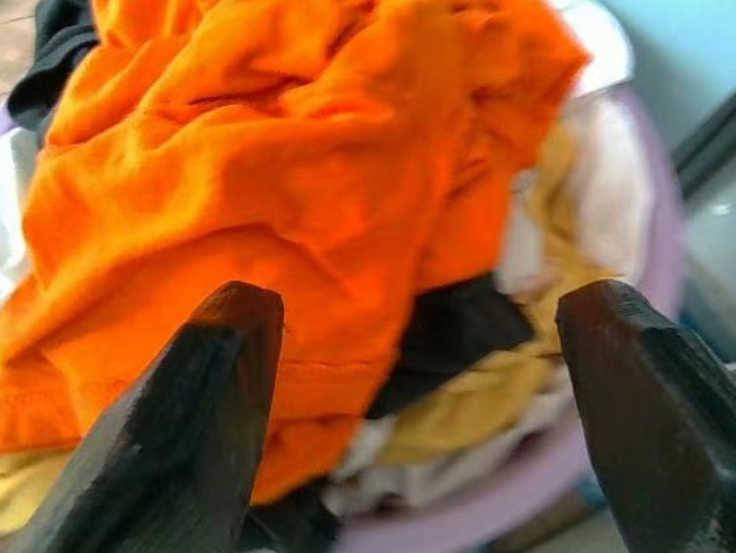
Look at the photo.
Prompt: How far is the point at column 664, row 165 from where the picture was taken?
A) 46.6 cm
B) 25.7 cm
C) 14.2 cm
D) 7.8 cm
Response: B) 25.7 cm

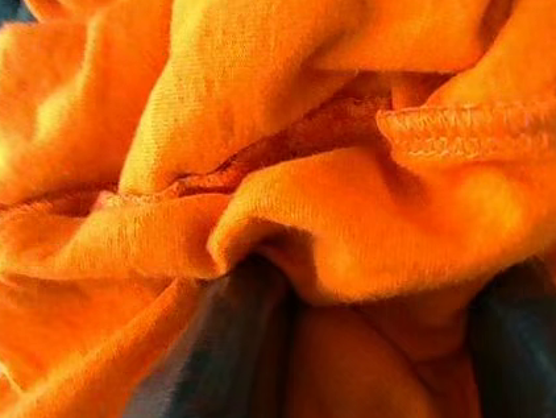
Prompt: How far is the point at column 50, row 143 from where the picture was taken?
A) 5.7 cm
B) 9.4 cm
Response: B) 9.4 cm

